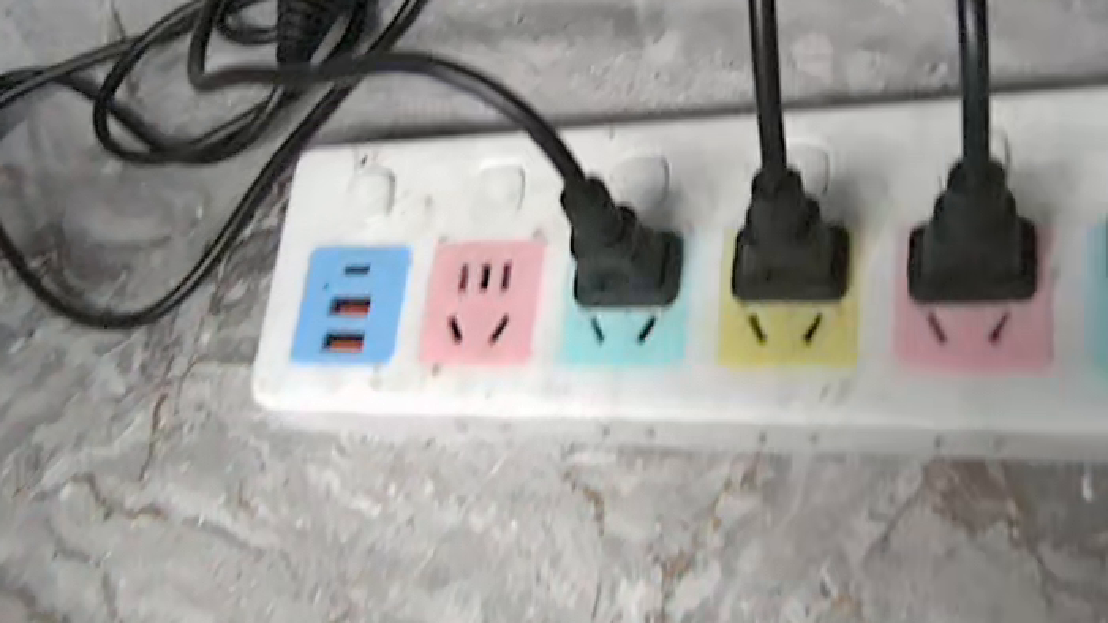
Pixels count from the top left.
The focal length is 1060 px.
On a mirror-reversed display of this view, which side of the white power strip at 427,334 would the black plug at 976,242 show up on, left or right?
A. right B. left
B. left

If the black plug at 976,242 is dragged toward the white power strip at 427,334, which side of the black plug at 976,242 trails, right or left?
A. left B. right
B. right

